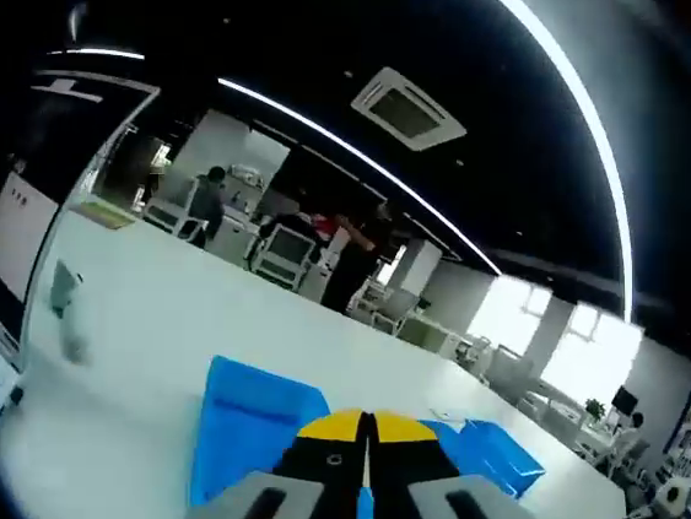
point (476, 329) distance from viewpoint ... 186.5 in.
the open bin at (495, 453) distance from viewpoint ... 10.3 in.
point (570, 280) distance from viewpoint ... 123.8 in.
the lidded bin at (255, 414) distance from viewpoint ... 8.8 in.
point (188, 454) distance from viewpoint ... 5.2 in.
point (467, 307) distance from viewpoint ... 200.2 in.
